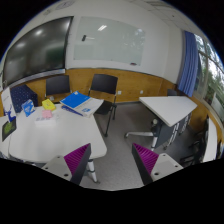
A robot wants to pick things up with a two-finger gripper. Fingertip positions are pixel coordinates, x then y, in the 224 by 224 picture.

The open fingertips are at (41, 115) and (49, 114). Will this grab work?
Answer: No

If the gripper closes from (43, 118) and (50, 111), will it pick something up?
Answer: Yes

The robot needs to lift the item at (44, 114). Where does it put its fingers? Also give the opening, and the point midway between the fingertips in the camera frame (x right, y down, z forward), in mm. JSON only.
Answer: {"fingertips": [[41, 116], [52, 115]], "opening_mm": 88, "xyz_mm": [-403, 24, 427]}

